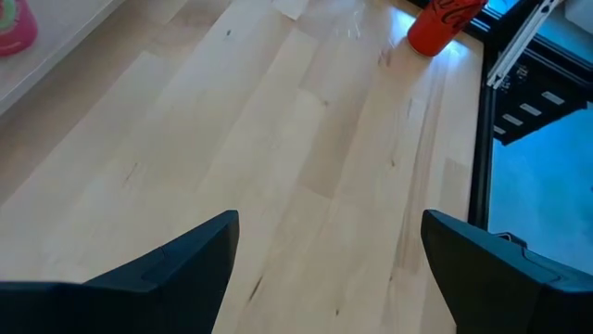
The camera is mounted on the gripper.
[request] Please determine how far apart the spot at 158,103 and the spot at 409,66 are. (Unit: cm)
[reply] About 38.0 cm apart.
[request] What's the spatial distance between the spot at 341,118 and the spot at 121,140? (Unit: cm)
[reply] Roughly 26.4 cm in a straight line.
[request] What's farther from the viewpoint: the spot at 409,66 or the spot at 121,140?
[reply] The more distant is the spot at 409,66.
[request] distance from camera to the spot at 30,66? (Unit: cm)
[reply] That's 27.3 cm.
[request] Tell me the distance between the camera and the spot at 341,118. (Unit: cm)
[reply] Maybe 40.7 cm.
